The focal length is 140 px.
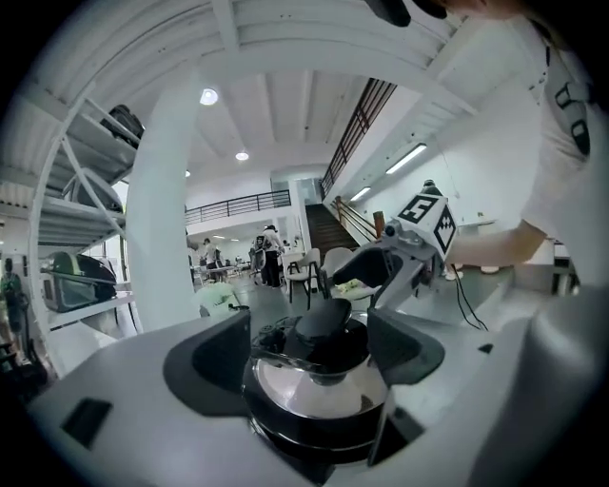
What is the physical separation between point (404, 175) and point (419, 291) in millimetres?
3928

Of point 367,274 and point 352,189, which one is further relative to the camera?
point 352,189

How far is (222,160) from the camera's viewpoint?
5.504 meters

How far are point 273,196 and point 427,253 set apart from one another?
6498mm

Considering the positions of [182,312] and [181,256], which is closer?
[182,312]

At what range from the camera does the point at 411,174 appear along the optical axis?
108.57 inches

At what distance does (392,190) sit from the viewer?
11.495ft

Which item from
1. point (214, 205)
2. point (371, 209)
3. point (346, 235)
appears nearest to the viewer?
point (346, 235)

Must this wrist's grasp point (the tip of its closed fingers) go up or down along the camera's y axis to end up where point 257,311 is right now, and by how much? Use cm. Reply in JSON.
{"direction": "down", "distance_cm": 98.9}

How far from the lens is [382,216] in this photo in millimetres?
2561

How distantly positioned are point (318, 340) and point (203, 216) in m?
7.299

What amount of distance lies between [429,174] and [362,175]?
1625 millimetres

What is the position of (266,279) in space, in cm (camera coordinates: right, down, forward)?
(-98.4, 89.6, 334.4)

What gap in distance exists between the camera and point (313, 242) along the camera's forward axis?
8.255 feet

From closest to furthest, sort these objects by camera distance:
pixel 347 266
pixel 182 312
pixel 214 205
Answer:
pixel 347 266
pixel 182 312
pixel 214 205

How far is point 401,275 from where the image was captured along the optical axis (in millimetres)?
163

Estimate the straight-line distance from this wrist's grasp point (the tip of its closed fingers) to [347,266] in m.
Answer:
0.132

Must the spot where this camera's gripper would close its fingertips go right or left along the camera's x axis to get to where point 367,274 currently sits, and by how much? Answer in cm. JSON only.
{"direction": "right", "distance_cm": 9.6}

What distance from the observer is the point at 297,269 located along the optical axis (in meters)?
2.288

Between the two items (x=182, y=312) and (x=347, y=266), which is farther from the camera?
(x=182, y=312)

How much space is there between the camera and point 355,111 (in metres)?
2.491

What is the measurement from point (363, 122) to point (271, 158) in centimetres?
465.1

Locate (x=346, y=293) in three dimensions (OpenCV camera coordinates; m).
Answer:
(0.291, 0.383, 1.018)

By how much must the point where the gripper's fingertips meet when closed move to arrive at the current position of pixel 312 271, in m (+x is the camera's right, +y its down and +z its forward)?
(0.060, 0.360, 1.882)

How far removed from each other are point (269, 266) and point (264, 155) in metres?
5.303

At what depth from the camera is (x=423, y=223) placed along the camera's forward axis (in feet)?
0.525

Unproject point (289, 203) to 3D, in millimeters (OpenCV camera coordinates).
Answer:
(-795, -1737, 6221)
